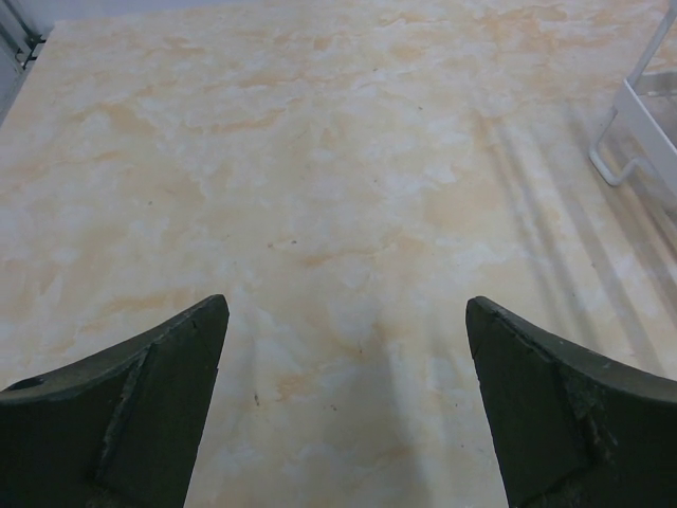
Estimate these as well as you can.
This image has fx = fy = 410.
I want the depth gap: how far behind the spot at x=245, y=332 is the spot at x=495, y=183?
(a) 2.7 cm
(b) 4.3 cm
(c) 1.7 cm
b
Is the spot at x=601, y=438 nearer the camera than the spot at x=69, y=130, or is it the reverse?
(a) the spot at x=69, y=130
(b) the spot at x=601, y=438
b
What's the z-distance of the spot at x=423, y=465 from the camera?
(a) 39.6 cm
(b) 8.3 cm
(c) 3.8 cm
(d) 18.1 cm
d
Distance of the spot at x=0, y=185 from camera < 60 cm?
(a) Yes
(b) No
a
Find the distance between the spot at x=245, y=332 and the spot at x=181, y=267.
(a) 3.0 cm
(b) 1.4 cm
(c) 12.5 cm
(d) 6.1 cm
d
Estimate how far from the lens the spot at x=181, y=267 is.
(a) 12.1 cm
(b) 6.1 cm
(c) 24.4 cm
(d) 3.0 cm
c
